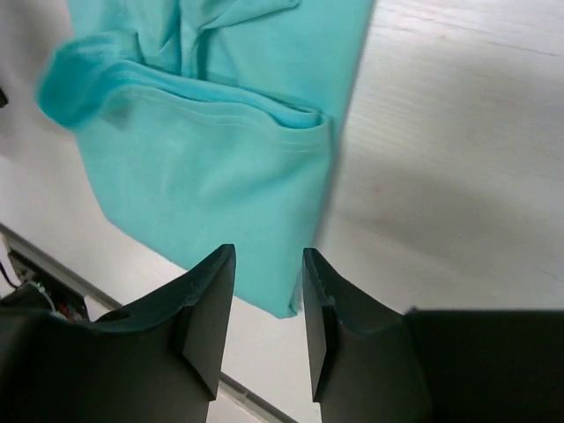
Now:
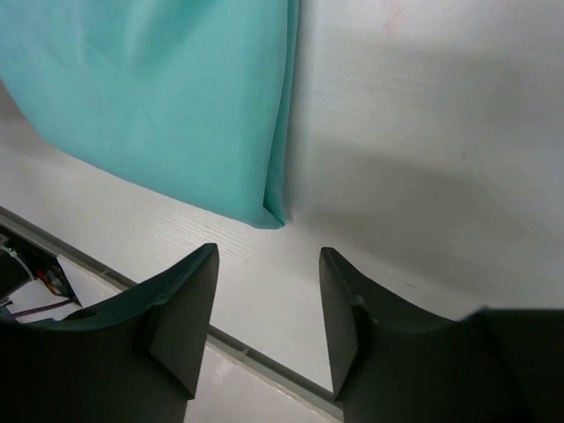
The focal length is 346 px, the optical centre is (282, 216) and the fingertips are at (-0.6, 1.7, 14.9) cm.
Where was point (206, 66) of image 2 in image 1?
[258, 218]
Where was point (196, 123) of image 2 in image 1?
[244, 247]
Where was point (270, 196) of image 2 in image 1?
[289, 296]
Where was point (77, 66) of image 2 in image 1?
[159, 191]
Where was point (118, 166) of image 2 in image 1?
[177, 259]
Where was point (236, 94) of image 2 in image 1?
[277, 239]
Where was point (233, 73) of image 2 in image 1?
[276, 227]
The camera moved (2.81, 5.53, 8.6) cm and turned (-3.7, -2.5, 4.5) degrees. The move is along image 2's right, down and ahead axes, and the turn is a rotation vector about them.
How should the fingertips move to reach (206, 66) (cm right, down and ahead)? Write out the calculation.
Match in image 1: (258, 218)
Lens distortion: small
With the camera's turn undone = (258, 218) rotated by (3.7, 2.5, -4.5) degrees = (272, 197)
Disparity in y = 197 − 66 = 131 px
Pixels from centre = 197 − 216 = -19 px
Depth = (focal length × move down − pixels from centre × move ahead) / disparity = (346 × 5.53 − (-19) × 8.6) / 131 = (1913.38 − (-163.4)) / 131 = 2076.78 / 131 = 15.9 cm
Right of the camera = (x − centre x) × depth / focal length = (206 − 282) × 15.9 / 346 = -3.5 cm
Down from the camera = (y − centre y) × depth / focal length = (66 − 216) × 15.9 / 346 = -6.9 cm
From the fingertips = (right, down, depth) − fingertips = (-3.5, -6.9, 15.9) − (-0.6, 1.7, 14.9) = (-2.9, -8.6, 1.0) cm
Between the fingers? no
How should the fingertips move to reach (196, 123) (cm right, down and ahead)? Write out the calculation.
Match in image 1: (244, 247)
Lens distortion: small
With the camera's turn undone = (244, 247) rotated by (3.7, 2.5, -4.5) degrees = (261, 227)
Disparity in y = 227 − 123 = 104 px
Pixels from centre = 227 − 216 = 11 px
Depth = (focal length × move down − pixels from centre × move ahead) / disparity = (346 × 5.53 − 11 × 8.6) / 104 = (1913.38 − 94.6) / 104 = 1818.78 / 104 = 17.5 cm
Right of the camera = (x − centre x) × depth / focal length = (196 − 282) × 17.5 / 346 = -4.3 cm
Down from the camera = (y − centre y) × depth / focal length = (123 − 216) × 17.5 / 346 = -4.7 cm
From the fingertips = (right, down, depth) − fingertips = (-4.3, -4.7, 17.5) − (-0.6, 1.7, 14.9) = (-3.7, -6.4, 2.6) cm
Between the fingers? no
